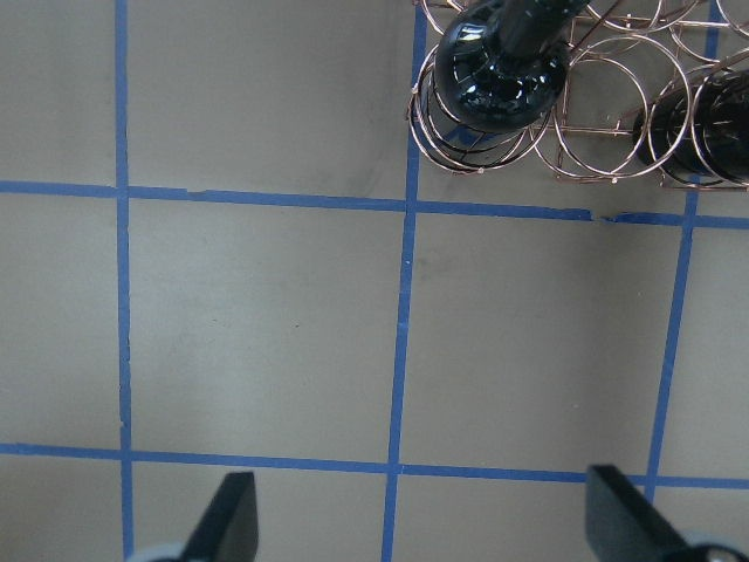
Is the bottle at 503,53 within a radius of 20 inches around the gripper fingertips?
Yes
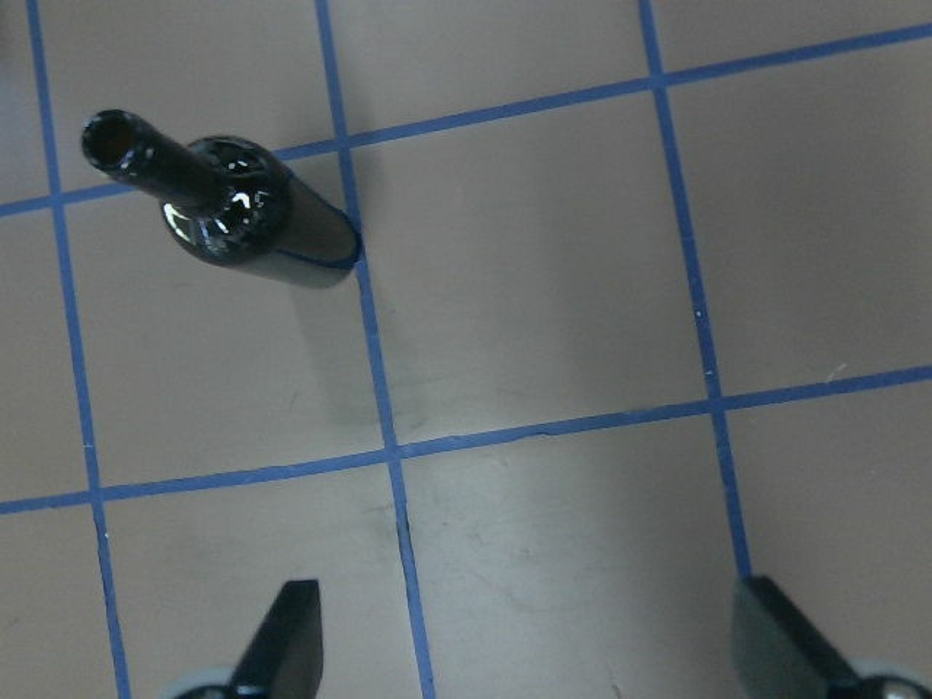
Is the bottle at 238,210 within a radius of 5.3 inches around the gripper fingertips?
No
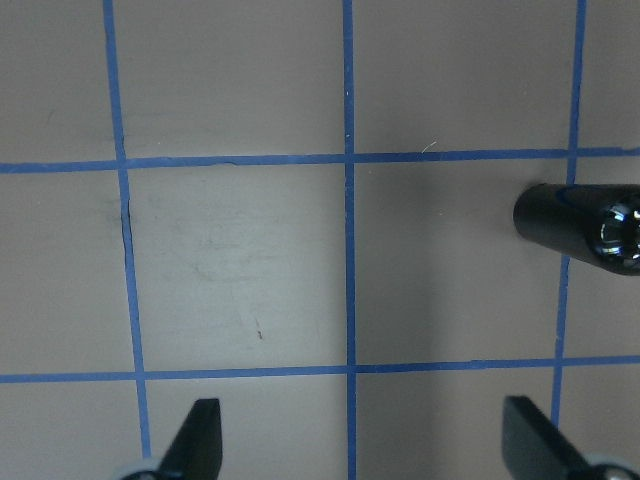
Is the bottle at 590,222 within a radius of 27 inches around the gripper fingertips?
Yes
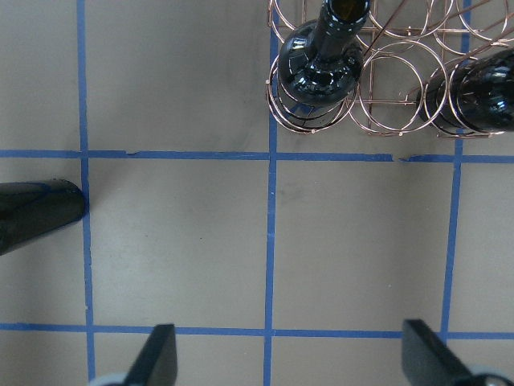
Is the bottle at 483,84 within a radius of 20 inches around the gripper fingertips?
Yes
